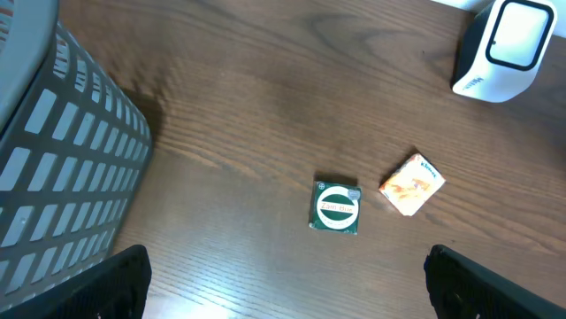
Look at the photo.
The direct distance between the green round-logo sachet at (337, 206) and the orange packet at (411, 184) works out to 10.8cm.
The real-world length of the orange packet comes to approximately 7.9cm.
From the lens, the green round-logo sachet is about 38.4cm away.
